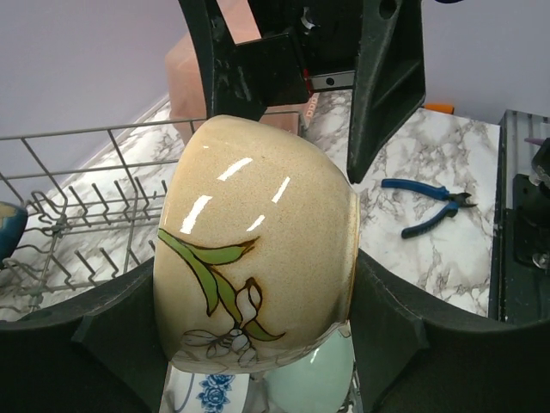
Can I get the width of the beige bowl near (256, 253), in centimetres? Just the number.
6.8
which is deeper the dark blue bowl near (14, 217) or the beige bowl near (256, 253)
dark blue bowl
Estimate the distance that separates the dark blue bowl near (14, 217) and the beige bowl near (256, 253). [centimetres] Just the number.
43.6
